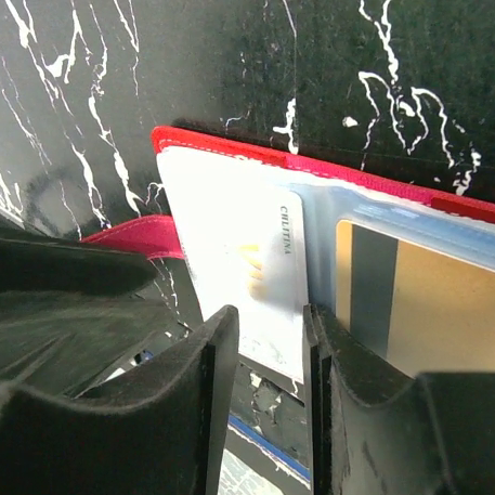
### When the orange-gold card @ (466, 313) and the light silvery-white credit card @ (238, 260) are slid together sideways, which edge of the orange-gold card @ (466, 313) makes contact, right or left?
left

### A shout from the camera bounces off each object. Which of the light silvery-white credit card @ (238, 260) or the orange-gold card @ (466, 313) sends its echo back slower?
the light silvery-white credit card

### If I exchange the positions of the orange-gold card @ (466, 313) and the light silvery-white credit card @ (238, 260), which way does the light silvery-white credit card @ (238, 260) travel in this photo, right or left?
right

